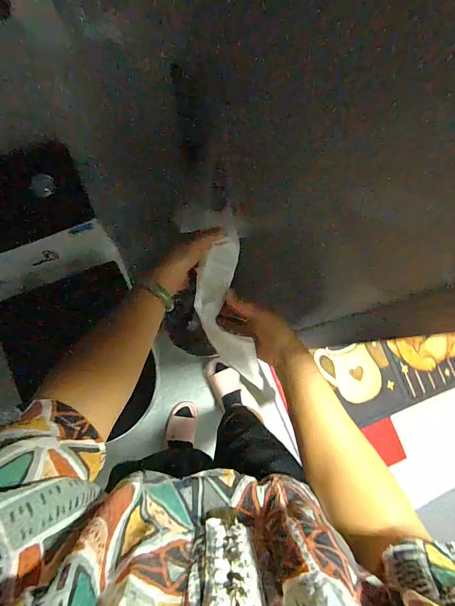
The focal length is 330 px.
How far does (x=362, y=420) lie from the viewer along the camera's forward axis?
56.86 inches

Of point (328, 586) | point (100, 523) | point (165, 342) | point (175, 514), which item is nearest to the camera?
point (328, 586)

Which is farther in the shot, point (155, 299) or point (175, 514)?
point (155, 299)

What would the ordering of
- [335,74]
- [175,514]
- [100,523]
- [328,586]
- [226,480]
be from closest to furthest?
[328,586]
[100,523]
[175,514]
[226,480]
[335,74]

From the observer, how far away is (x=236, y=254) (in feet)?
1.77

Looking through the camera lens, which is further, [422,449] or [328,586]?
[422,449]

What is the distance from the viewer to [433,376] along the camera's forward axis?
4.983ft

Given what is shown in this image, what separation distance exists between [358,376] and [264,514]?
48.63 inches

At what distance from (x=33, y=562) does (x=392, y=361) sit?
1541 millimetres

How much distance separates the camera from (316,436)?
40.1cm

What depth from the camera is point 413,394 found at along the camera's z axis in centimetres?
148.5

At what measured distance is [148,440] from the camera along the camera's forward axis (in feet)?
4.05

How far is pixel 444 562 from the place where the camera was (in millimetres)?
273

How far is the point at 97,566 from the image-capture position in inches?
8.10

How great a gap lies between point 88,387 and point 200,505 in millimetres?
179

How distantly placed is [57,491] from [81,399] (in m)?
0.14

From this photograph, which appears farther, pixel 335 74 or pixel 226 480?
pixel 335 74

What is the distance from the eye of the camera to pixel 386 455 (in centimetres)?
145.0

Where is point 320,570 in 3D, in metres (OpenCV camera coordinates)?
(0.059, 0.169, 0.209)

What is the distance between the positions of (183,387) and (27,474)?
3.676ft

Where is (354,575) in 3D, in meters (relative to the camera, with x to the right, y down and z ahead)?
(0.086, 0.185, 0.225)

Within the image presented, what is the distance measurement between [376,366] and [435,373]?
31.8cm

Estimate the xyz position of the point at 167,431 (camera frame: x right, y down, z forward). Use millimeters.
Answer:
(-233, 496, 1280)
